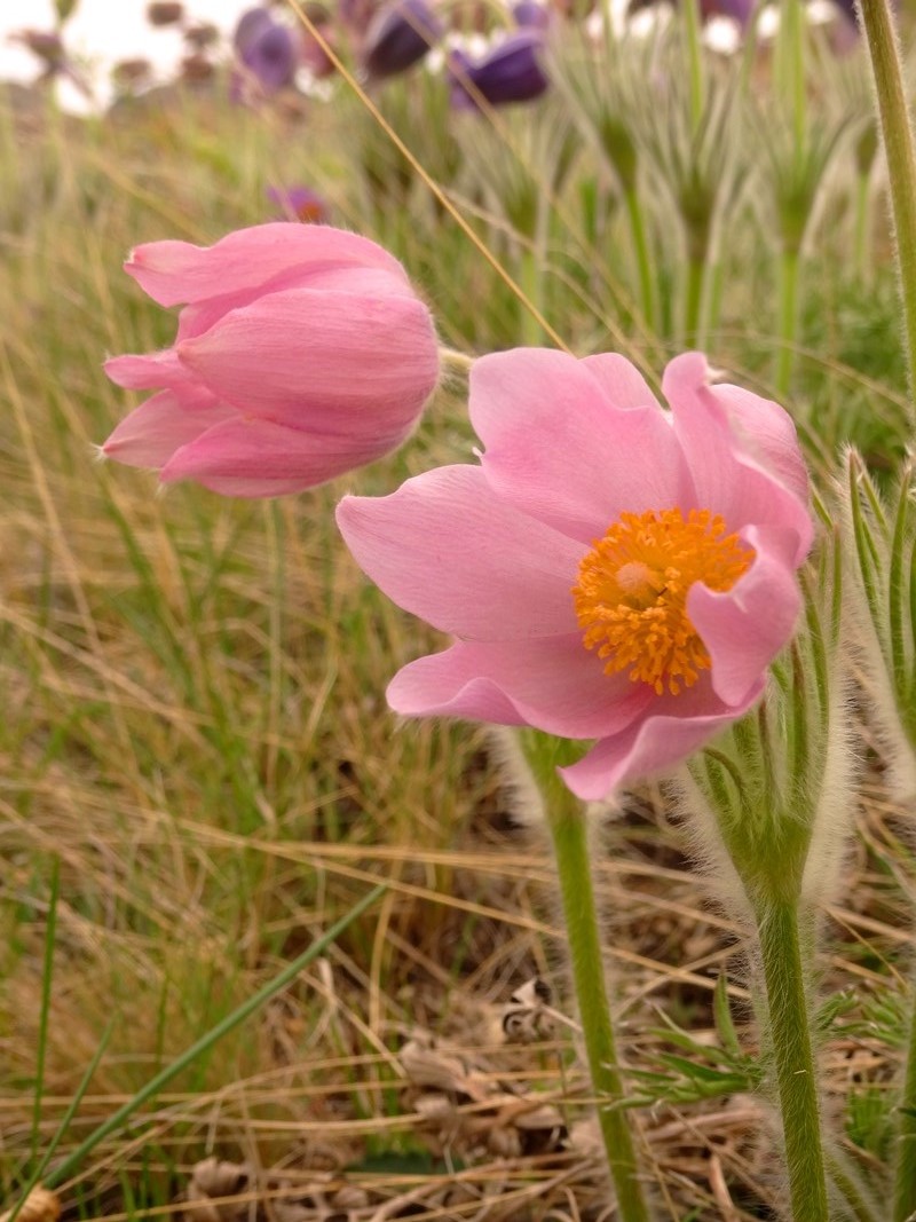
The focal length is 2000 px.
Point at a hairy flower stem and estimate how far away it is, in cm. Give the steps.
Position in the image: (595, 1003)
Edge pixels: (562, 802), (632, 1220)
Span in the image = √((632 - 562)² + (1220 - 802)²) = 424 px
True span ≈ 6.1 cm
Depth = focal length × true span / span in the image = 2000 × 6.1 / 424 = 28.8 cm
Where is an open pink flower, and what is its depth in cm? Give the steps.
Position in the image: (598, 558)
Edge pixels: (388, 690), (806, 485)
Span in the image = √((806 - 388)² + (690 - 485)²) = 466 px
True span ≈ 5.4 cm
Depth = focal length × true span / span in the image = 2000 × 5.4 / 466 = 23.2 cm
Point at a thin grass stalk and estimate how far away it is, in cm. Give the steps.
Position in the image: (212, 1038)
Edge pixels: (46, 1182), (385, 887)
Span in the image = √((385 - 46)² + (1182 - 887)²) = 449 px
True span ≈ 6.8 cm
Depth = focal length × true span / span in the image = 2000 × 6.8 / 449 = 30.3 cm
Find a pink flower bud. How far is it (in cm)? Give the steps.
Position in the image: (275, 360)
Edge pixels: (102, 448), (426, 310)
Span in the image = √((426 - 102)² + (448 - 310)²) = 352 px
True span ≈ 4.4 cm
Depth = focal length × true span / span in the image = 2000 × 4.4 / 352 = 25.0 cm
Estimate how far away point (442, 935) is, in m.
0.410
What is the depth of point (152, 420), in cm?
25.9
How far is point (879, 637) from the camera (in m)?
0.240
